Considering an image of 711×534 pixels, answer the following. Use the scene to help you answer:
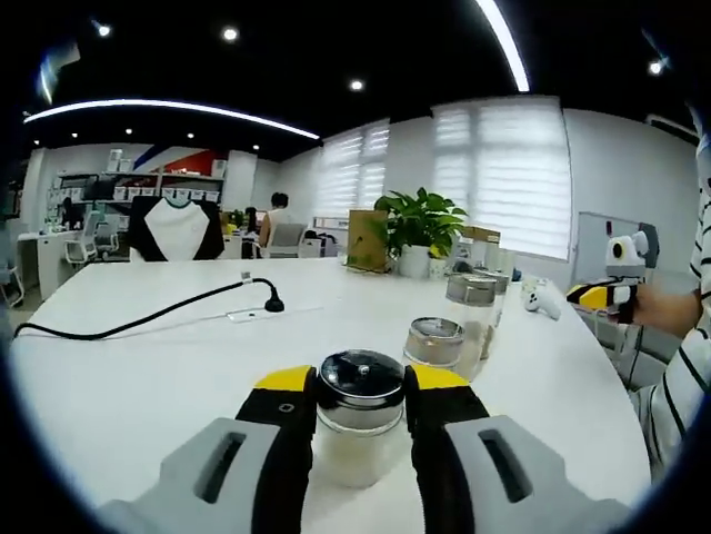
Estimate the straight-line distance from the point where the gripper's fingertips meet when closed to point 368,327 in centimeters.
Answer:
25.7

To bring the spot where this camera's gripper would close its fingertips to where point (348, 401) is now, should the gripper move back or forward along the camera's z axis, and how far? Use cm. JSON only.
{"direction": "back", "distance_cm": 3.9}

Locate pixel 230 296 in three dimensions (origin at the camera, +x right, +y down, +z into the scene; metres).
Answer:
(-0.275, 0.067, 0.425)

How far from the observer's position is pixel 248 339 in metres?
0.273

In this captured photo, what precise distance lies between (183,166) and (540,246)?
587.6 cm

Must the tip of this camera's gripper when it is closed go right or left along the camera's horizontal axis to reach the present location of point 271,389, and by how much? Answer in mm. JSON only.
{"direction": "left", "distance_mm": 33}

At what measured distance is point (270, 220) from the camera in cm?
237.5

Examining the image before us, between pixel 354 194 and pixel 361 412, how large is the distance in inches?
142.68

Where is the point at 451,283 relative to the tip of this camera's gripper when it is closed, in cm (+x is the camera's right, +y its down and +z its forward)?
(9.2, -3.1, 10.0)

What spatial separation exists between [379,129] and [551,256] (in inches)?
114.21

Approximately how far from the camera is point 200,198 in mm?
3650

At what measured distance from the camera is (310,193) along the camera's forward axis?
4307 mm

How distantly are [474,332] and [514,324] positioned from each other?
1.048 feet

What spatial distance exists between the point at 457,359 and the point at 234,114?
3863mm

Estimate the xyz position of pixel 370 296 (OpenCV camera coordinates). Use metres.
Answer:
(0.018, 0.080, 0.575)

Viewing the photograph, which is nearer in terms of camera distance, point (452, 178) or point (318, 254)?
point (452, 178)

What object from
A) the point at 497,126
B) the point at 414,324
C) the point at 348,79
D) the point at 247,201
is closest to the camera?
the point at 414,324

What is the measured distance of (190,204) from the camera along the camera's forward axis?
0.809 m

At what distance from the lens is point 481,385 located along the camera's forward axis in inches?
8.60

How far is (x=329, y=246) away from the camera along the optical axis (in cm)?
353.6

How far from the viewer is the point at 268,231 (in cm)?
241.1

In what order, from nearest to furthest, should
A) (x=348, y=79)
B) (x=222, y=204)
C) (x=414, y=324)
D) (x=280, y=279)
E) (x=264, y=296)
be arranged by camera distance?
1. (x=414, y=324)
2. (x=264, y=296)
3. (x=280, y=279)
4. (x=348, y=79)
5. (x=222, y=204)

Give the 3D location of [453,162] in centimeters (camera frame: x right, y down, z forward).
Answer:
(104.4, -116.4, 237.6)

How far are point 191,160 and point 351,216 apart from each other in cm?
467.3

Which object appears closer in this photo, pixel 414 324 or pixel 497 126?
pixel 414 324

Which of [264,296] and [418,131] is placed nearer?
[264,296]

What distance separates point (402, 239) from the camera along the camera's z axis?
2.929ft
